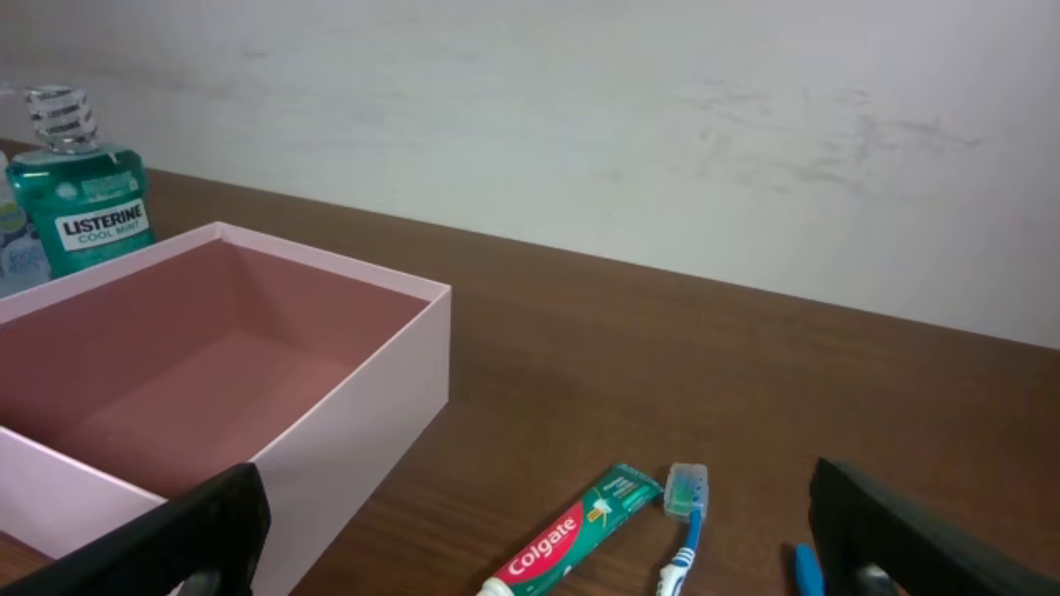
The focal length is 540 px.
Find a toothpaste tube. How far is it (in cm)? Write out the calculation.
Position in the image: (535, 570)
Opposite edges: (553, 522), (583, 557)
Apparent span = √((583 − 553)² + (557 − 522)²) = 46 px
Actual span ≈ 2.2 cm
Depth = focal length × actual span / apparent span = 540 × 2.2 / 46 = 25.8 cm
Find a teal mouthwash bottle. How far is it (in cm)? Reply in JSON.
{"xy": [78, 181], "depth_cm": 36.3}
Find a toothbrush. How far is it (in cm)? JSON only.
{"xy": [686, 497], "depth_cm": 30.7}
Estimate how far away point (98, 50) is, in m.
0.708
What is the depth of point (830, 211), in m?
0.546
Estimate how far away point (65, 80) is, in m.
0.746
